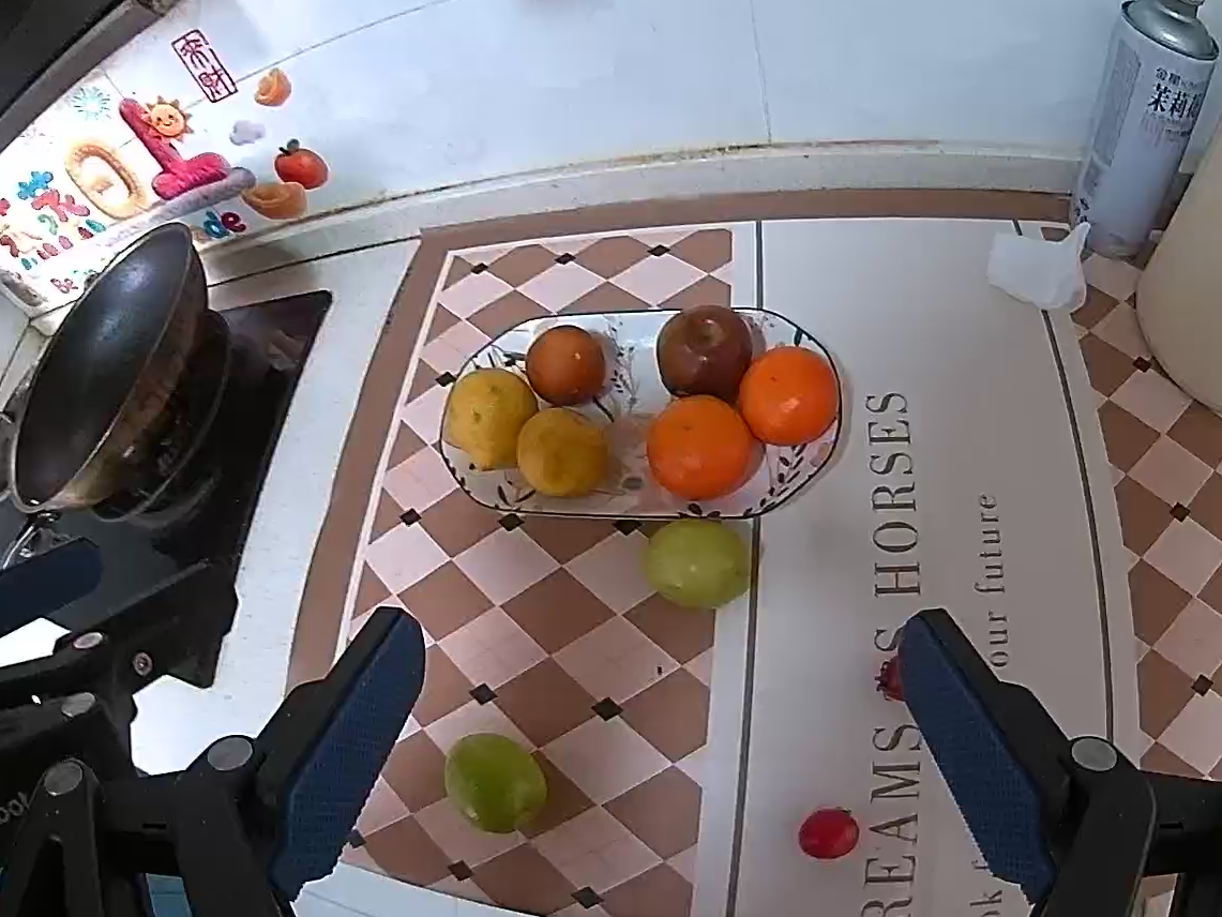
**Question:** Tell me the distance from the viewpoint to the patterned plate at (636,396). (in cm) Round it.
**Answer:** 46 centimeters

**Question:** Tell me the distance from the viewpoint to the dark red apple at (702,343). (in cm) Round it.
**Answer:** 41 centimeters

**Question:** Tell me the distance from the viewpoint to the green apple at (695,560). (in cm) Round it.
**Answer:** 36 centimeters

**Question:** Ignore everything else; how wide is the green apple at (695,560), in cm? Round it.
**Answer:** 6 centimeters

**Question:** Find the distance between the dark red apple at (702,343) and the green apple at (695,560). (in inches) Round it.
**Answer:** 5 inches

